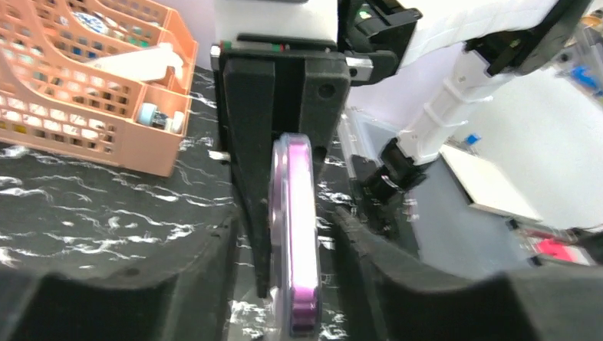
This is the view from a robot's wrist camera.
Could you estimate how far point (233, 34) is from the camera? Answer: Point (233, 34) sits about 15.2 cm away.
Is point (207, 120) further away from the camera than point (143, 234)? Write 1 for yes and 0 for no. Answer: 1
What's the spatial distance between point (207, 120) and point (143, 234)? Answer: Close to 25.7 cm.
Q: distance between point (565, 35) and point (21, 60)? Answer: Close to 65.7 cm.
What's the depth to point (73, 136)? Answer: Point (73, 136) sits about 40.5 cm away.
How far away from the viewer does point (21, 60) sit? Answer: The camera is 40.6 cm from point (21, 60).
